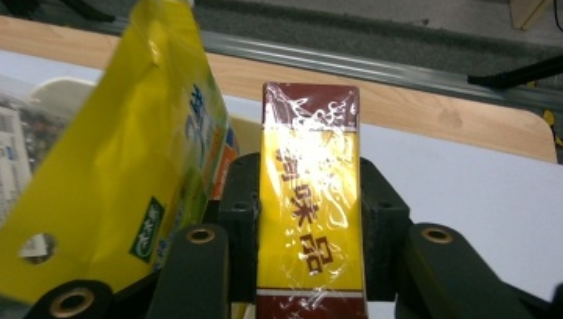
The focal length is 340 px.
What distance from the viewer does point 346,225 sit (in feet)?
0.267

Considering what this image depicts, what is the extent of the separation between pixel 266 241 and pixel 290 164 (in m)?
0.020

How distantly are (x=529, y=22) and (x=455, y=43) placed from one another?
0.861 ft

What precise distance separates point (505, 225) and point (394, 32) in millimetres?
1112

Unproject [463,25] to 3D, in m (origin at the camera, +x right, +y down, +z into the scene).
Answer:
(0.667, -0.491, 1.264)

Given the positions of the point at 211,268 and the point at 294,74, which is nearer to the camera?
the point at 211,268

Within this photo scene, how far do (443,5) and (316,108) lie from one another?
58.57 inches

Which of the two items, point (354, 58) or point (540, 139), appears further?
point (354, 58)

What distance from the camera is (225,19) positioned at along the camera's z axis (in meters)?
1.282

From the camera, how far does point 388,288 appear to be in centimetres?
8.1

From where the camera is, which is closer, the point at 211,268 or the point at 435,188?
the point at 211,268

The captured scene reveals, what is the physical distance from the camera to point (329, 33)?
4.079 ft

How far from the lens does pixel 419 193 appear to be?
0.304 metres

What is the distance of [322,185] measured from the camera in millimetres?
84

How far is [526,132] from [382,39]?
96.5 centimetres

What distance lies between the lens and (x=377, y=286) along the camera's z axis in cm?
8.1

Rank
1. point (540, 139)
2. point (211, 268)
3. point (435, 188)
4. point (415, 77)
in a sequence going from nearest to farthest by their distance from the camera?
point (211, 268)
point (435, 188)
point (540, 139)
point (415, 77)

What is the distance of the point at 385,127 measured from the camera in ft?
1.180

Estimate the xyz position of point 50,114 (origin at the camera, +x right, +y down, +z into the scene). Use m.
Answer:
(-0.158, -0.031, 0.226)

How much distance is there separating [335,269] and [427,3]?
1.493m

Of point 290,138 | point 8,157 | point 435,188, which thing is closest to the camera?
point 290,138

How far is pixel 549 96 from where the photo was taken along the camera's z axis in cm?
110.6

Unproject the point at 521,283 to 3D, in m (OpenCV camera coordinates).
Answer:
(0.187, 0.097, 0.270)
